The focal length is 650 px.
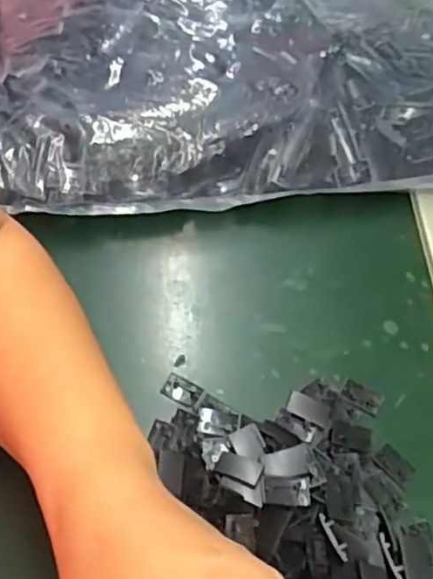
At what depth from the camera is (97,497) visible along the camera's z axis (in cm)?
22.2

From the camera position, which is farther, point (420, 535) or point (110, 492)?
point (420, 535)

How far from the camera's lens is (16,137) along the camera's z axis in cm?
43.8

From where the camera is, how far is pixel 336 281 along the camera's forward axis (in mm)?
473

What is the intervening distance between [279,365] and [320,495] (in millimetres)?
93

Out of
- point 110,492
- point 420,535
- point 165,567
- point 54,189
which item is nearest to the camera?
point 165,567

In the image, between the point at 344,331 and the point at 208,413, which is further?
the point at 344,331

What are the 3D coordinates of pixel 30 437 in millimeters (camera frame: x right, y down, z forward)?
(-77, 61, 255)

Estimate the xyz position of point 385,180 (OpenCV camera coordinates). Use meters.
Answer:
(0.121, -0.080, 0.499)

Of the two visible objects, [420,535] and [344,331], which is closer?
[420,535]

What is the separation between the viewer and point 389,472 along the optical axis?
39.8cm

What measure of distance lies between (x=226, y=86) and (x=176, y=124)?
0.144ft

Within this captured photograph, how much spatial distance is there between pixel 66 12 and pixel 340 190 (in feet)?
0.81

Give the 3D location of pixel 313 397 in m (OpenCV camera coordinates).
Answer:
(0.059, 0.068, 0.416)

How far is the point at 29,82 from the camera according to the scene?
0.45 metres

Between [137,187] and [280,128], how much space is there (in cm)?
10.8

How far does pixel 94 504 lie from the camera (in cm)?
21.9

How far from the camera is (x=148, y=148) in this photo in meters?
0.45

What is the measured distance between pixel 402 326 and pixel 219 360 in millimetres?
129

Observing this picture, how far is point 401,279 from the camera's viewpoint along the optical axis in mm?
477

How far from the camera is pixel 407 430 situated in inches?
16.36

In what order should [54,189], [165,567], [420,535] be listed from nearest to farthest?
1. [165,567]
2. [420,535]
3. [54,189]

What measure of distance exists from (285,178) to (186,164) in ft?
0.25
